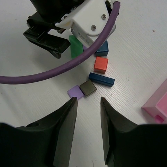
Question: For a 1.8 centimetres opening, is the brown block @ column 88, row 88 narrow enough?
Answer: no

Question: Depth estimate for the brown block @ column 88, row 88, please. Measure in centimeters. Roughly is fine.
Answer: Roughly 31 centimetres.

